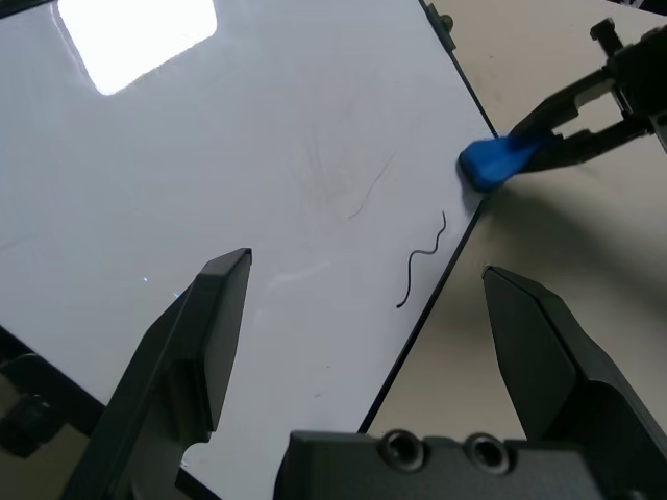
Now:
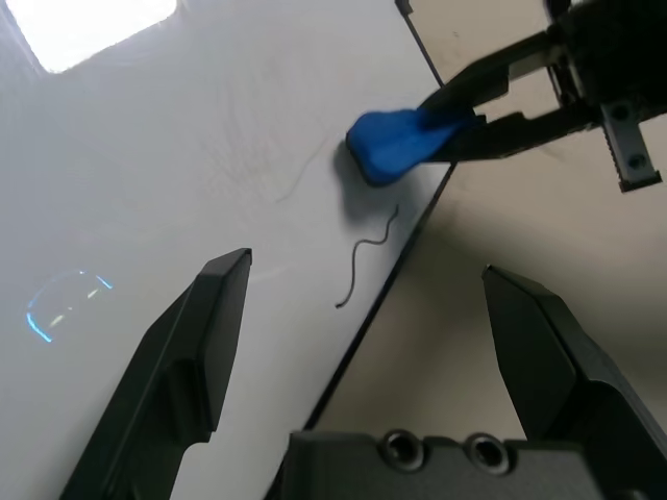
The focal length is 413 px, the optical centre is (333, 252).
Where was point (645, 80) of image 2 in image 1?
out of view
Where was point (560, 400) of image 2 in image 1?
on the gripper
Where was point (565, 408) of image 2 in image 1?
on the gripper
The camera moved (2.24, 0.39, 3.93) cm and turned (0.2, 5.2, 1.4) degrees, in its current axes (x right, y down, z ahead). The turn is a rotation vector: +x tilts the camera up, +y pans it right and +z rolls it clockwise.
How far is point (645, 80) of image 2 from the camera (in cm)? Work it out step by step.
In image 1: out of view, so can't triangulate
Estimated depth: about 16.1 cm
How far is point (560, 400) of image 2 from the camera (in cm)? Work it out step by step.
In image 1: it moves with the camera, so can't triangulate
Estimated depth: about 8.4 cm
